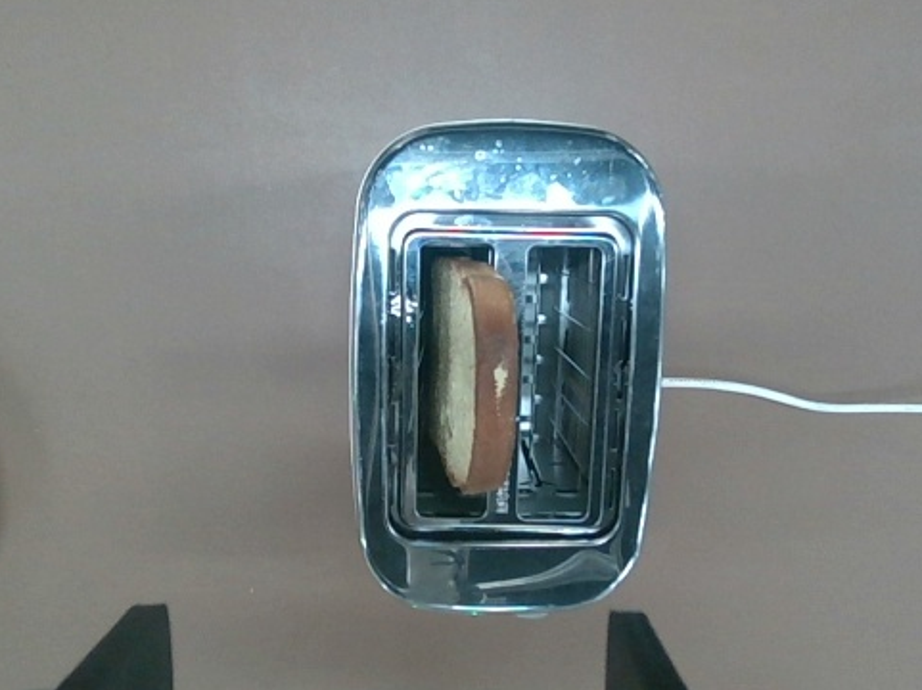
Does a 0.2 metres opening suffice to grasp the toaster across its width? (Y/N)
Y.

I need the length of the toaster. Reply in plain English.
Somewhere around 0.249 metres.

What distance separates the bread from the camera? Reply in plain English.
The bread sits about 0.323 metres away.

